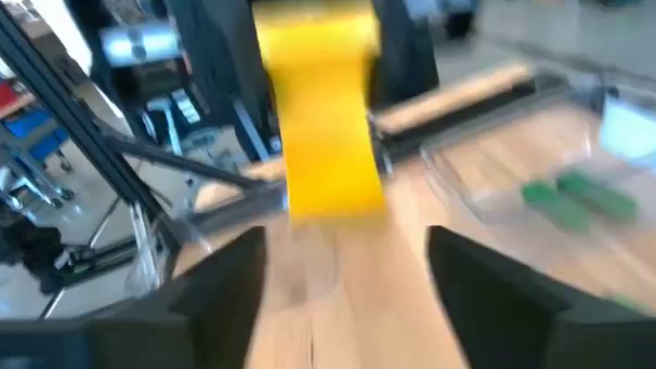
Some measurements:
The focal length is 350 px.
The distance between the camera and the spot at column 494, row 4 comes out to 142.8 inches.
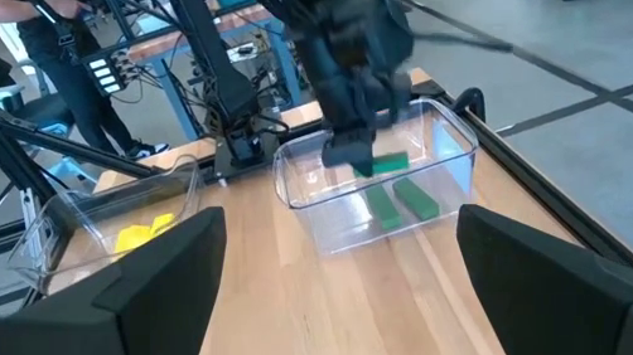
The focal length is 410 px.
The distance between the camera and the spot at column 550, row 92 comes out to 79.5 inches.
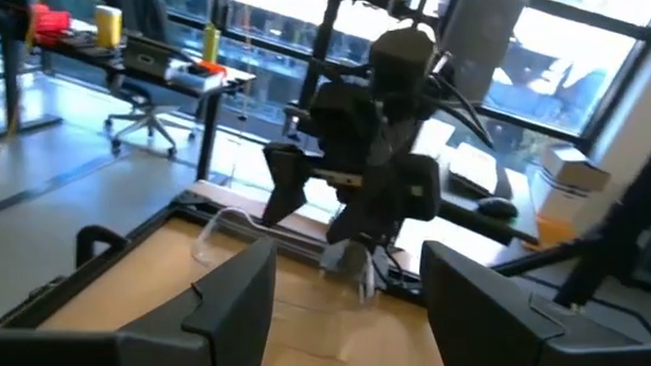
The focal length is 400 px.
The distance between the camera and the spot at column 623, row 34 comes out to 118.8 inches.
